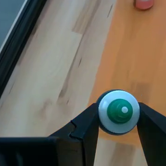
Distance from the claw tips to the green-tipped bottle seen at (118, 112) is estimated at 2.5 centimeters.
